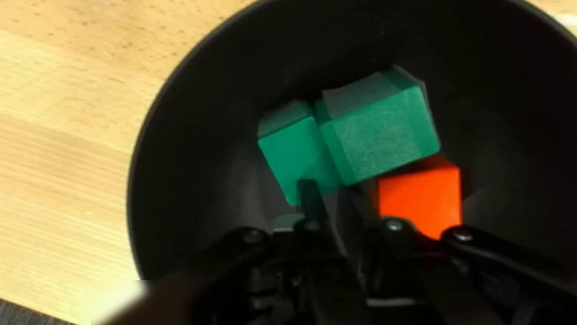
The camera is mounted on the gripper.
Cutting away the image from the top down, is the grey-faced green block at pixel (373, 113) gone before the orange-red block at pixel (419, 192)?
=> yes
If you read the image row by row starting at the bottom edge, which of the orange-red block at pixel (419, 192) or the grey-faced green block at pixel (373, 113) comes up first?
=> the orange-red block
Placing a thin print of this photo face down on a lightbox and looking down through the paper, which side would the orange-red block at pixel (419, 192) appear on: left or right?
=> left
